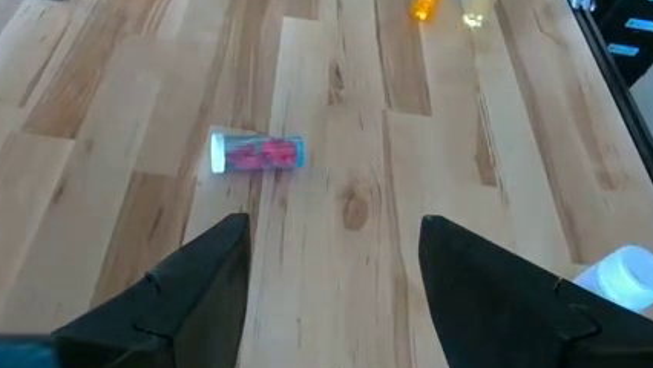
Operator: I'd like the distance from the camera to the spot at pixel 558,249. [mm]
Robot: 367 mm.
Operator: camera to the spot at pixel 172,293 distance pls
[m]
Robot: 0.068 m.
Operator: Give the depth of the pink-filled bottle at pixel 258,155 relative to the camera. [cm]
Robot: 34.1 cm.
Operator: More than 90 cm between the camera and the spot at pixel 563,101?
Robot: No.
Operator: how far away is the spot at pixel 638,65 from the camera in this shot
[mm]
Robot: 743 mm.
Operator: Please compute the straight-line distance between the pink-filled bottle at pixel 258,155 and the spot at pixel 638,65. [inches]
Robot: 26.2 in.
